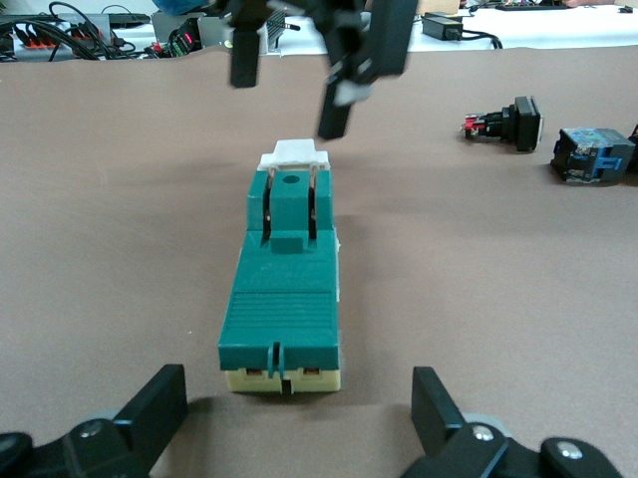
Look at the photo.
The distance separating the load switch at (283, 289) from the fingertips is 45 millimeters.
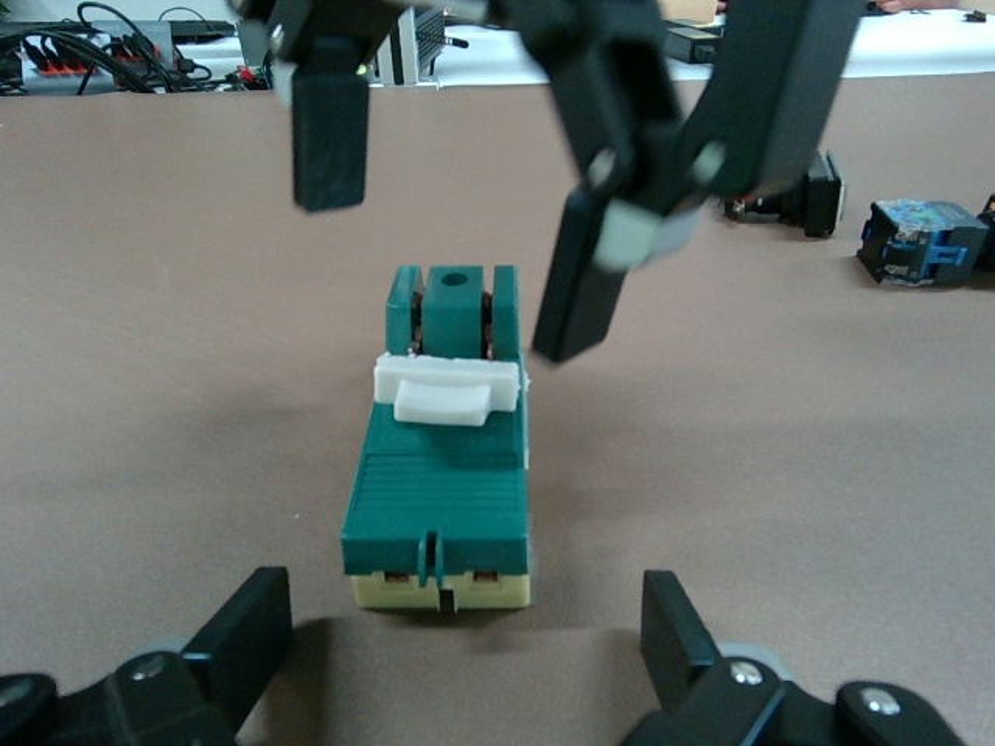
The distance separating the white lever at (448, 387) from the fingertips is 61 millimeters.
